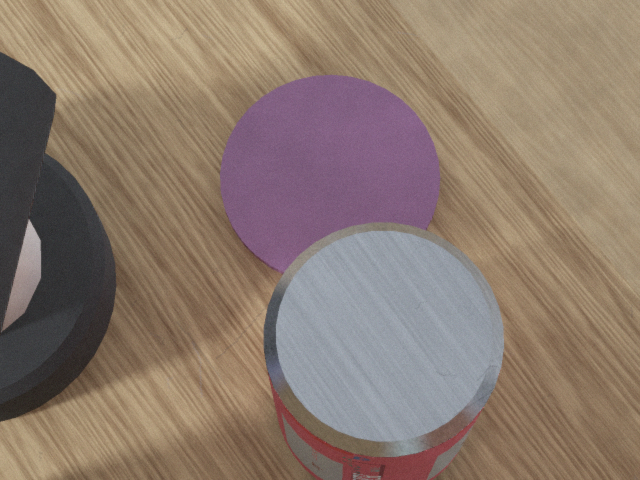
> What distance is the coaster @ (325, 166) from the camera at (cm)? Number only.
55.0
> Depth check: which is nearer the camera, pixel (325, 91) or the can @ (381, 353)?
can @ (381, 353)
> Could you check if pixel (254, 295) is closer to the camera than 32cm?
no
> How far away does pixel (293, 59) sit from the point where this was shot (cm)? Number only.
56.8
